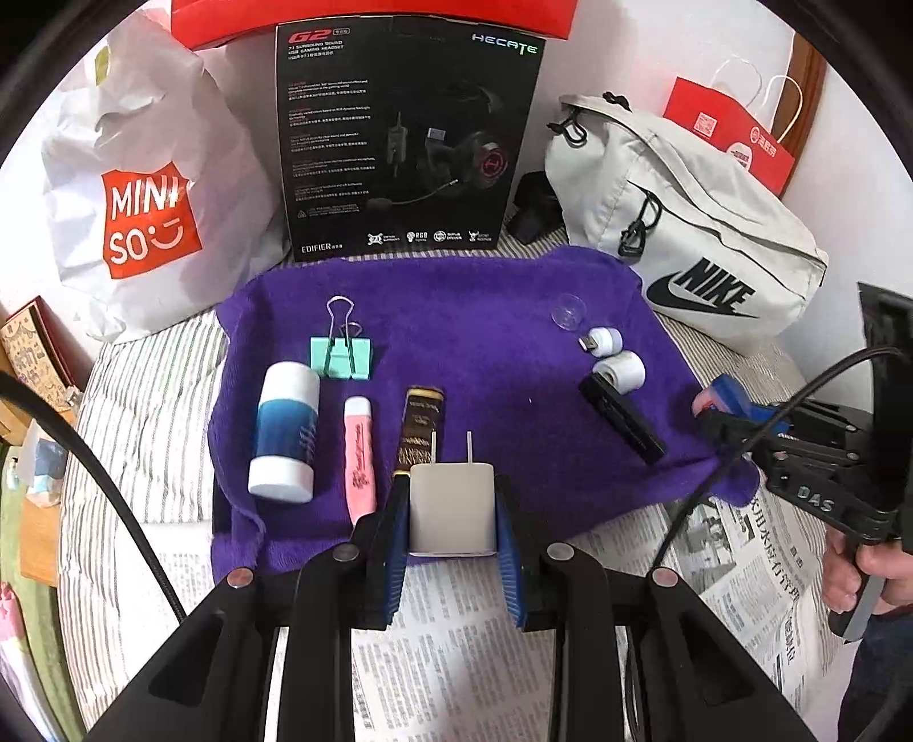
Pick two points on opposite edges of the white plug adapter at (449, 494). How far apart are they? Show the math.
Real size: about 2.6 cm
Opposite edges: (409, 494), (494, 494)
Size in the image = 494 - 409 = 85 px
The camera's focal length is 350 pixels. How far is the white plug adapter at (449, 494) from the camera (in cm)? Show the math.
Distance from the camera = focal length * real size / size in the image = 350 * 2.6 / 85 = 10.7 cm
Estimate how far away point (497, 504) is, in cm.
10.5
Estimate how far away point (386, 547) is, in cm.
8.1
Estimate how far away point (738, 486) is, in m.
0.193
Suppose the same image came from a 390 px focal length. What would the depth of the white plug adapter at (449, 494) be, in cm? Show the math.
Distance from the camera = focal length * real size / size in the image = 390 * 2.6 / 85 = 11.9 cm
